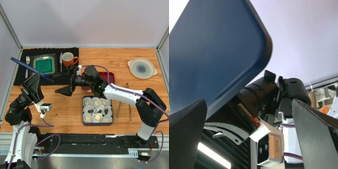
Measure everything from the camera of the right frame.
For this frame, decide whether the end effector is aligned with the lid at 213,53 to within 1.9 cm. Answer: No.
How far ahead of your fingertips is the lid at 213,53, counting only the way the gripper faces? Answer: Roughly 0.062 m.
